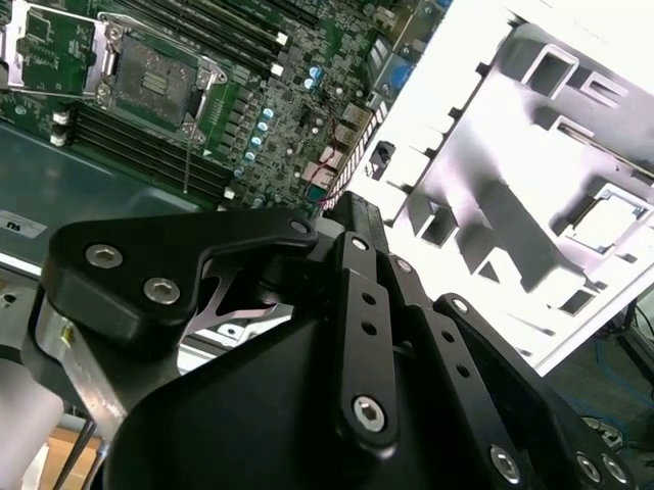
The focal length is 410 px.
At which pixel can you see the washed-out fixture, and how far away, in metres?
(491, 204), 0.371 metres

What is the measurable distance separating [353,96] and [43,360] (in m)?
0.288

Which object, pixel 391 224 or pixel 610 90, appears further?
pixel 391 224

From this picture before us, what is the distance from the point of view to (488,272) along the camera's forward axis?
0.398 m

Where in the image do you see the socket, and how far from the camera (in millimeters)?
(154,82), 322 millimeters

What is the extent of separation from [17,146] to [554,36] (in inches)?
17.34

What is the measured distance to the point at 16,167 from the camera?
31.4 cm

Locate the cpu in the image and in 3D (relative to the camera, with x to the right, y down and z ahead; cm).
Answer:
[611,216], at (26.4, -2.3, 37.0)

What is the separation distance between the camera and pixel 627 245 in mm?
411

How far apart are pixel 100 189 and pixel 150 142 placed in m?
0.058

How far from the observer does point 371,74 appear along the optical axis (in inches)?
10.02

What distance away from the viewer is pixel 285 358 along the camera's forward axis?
0.255 feet

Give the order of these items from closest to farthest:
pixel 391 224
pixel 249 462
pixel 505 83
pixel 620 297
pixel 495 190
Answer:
pixel 249 462 → pixel 505 83 → pixel 495 190 → pixel 391 224 → pixel 620 297

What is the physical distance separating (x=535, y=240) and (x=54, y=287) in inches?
11.69

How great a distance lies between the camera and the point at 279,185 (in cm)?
36.8

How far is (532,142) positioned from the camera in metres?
0.353

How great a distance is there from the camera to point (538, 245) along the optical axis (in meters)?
0.284

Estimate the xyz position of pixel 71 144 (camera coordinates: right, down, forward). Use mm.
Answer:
(-219, -84, 345)

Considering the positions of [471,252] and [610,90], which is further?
[471,252]

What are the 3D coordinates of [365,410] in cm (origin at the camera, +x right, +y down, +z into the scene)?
(0.7, 2.8, 6.7)
